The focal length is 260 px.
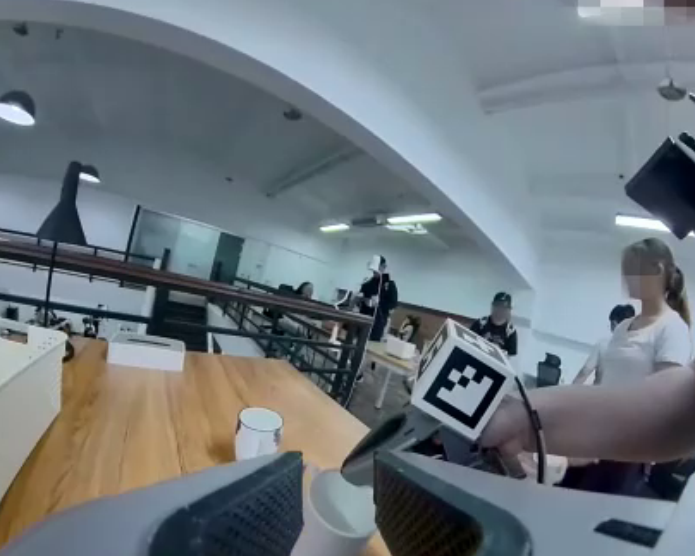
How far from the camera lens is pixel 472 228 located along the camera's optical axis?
8.558ft

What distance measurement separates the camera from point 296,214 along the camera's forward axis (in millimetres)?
6651

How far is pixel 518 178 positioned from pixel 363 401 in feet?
11.555

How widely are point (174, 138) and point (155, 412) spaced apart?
5.582 metres

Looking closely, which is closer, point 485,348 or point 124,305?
point 485,348

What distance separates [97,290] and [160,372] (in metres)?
5.853

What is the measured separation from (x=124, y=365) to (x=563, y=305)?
494.5 centimetres

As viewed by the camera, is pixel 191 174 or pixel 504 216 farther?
pixel 191 174

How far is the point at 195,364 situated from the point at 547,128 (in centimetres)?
356.3

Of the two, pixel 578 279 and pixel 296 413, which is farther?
pixel 578 279

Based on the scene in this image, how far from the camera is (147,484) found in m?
0.230

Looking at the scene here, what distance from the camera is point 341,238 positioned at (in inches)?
254.35

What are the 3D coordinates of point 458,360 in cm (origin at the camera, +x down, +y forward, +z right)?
(6.3, 19.0, 8.9)

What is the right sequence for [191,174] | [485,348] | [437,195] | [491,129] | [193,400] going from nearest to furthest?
[485,348], [193,400], [437,195], [491,129], [191,174]

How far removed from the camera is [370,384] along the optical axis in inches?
132.59

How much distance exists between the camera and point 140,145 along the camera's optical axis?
421.3cm

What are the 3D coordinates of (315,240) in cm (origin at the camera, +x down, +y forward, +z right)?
(-95.0, 647.8, -78.2)

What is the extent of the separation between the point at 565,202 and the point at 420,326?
337.1cm

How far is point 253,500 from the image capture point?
6.3cm

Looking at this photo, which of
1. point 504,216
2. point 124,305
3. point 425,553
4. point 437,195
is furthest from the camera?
point 124,305

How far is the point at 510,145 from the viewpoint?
2766mm

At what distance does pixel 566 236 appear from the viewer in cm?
365.0

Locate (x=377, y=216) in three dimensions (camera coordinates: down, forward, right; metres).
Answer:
(-1.307, 5.484, 0.628)
